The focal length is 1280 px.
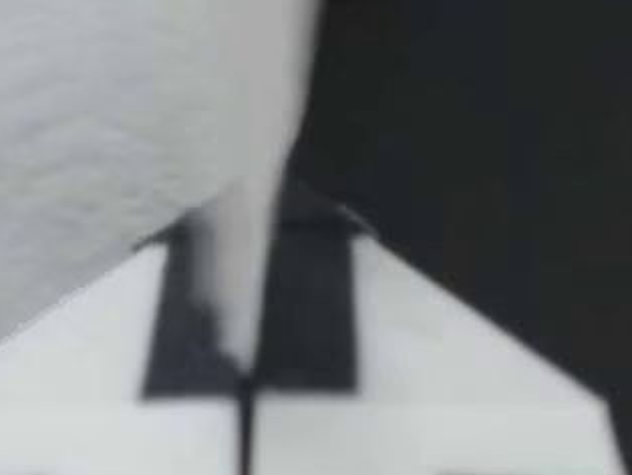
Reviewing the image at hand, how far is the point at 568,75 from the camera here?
0.36 meters

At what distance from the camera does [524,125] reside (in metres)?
0.34

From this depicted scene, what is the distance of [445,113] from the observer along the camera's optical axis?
0.34 m

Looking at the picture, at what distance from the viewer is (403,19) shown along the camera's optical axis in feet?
1.17

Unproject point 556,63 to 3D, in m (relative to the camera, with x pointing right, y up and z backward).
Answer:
(0.066, 0.048, -0.358)

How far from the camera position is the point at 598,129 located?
13.73 inches

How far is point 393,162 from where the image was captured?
1.095 feet

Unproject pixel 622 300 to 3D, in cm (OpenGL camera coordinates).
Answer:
(7.6, -1.6, -32.3)

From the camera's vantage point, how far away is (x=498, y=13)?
1.193 ft

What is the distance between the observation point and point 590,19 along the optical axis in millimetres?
369

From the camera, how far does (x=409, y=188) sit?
1.084 feet

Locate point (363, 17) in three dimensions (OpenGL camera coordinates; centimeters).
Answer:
(1.3, 6.1, -35.5)

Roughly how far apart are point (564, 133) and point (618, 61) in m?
0.03
